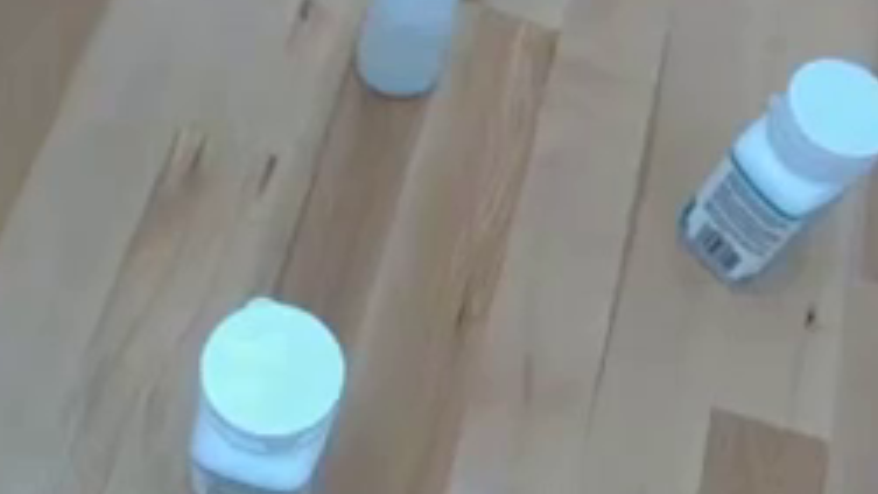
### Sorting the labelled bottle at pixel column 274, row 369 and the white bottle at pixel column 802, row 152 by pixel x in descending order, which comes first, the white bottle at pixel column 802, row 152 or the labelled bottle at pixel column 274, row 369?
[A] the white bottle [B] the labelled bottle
A

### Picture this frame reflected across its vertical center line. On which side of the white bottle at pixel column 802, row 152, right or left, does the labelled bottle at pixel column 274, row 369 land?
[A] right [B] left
A

